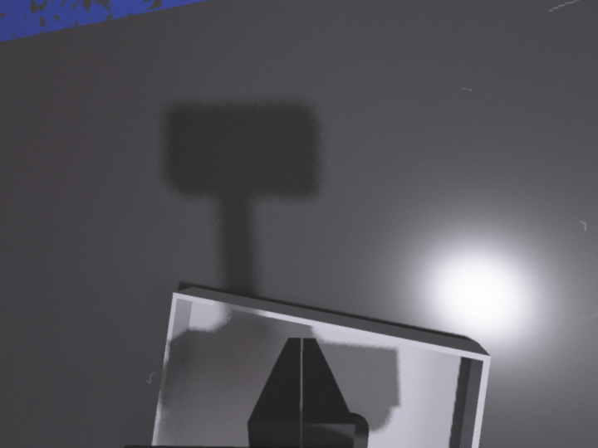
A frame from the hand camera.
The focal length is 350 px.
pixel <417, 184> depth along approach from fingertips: 0.04 m
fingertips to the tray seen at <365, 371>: 0.03 m
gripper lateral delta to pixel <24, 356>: left by 0.16 m
